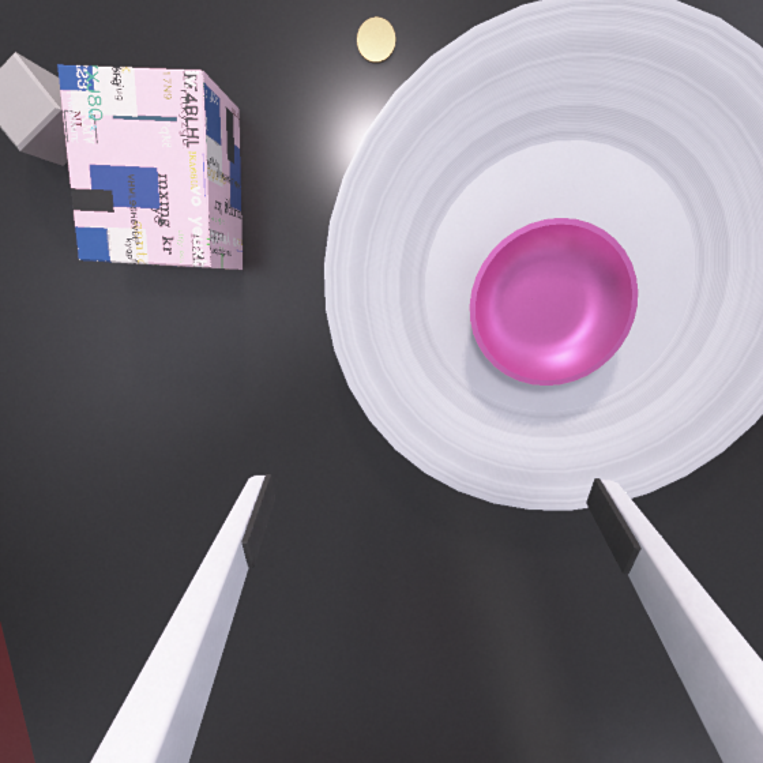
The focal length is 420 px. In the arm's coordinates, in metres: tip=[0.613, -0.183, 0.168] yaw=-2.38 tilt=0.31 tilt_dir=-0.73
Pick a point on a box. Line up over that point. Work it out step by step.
Box: at (153, 166)
Going straight down, the gripper lands at: (412, 363)
Gap right in the picture ≈ -0.121 m
Gap up in the picture ≈ 0.096 m
Picture right, in the arm's axes = (cos(yaw), sin(yaw)) = (cos(-2.38), sin(-2.38)) = (-0.724, -0.690)
Picture up, in the arm's axes = (-sin(yaw), cos(yaw)) = (0.690, -0.724)
Move = gap right × picture right + gap up × picture up = -0.121 × (-0.724, -0.690) + 0.096 × (0.690, -0.724) = (0.154, 0.014) m
New position = tip + move = (0.613, -0.183) + (0.154, 0.014) = (0.767, -0.169) m
Length of the move = √(0.154² + 0.014²) = 0.155 m
Lined up before moving (within 0.02 m)? 0.155 ≥ 0.02, so no
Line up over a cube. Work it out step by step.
Cube: at (32, 109)
Going straight down, the gripper lands at: (412, 363)
Gap right in the picture ≈ -0.185 m
Gap up in the picture ≈ 0.124 m
Picture right, in the arm's axes = (cos(yaw), sin(yaw)) = (cos(-2.38), sin(-2.38)) = (-0.724, -0.690)
Picture up, in the arm's axes = (-sin(yaw), cos(yaw)) = (0.690, -0.724)
Move = gap right × picture right + gap up × picture up = -0.185 × (-0.724, -0.690) + 0.124 × (0.690, -0.724) = (0.220, 0.038) m
New position = tip + move = (0.613, -0.183) + (0.220, 0.038) = (0.833, -0.145) m
Length of the move = √(0.220² + 0.038²) = 0.223 m
Lined up before moving (within 0.02 m)? 0.223 ≥ 0.02, so no
